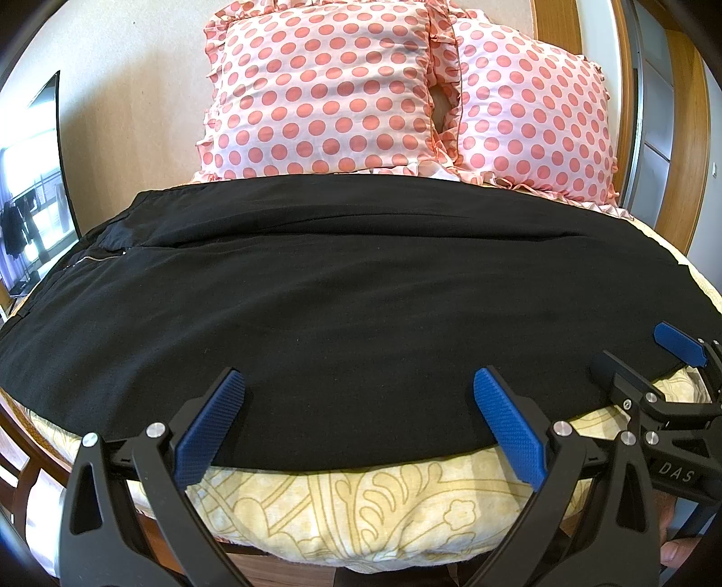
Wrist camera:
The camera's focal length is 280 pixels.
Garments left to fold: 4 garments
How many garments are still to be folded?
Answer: 4 garments
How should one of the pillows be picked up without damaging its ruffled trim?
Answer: Grasp the body, not the ruffles.
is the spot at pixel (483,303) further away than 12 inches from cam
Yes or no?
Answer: no
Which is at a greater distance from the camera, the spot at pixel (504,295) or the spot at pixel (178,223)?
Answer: the spot at pixel (178,223)
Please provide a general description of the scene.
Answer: A black piece of fabric or clothing is spread out over a yellow patterned cover, with two ruffled polka-dot pillows behind it. A dark, glossy screen stands on the left, and wood-trimmed doorways are visible on the right. Dark gripper parts with blue pads extend into the foreground.
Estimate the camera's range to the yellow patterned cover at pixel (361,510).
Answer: around 2.8 inches
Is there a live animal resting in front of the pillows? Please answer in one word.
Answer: No
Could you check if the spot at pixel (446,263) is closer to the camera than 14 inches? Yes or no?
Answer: yes
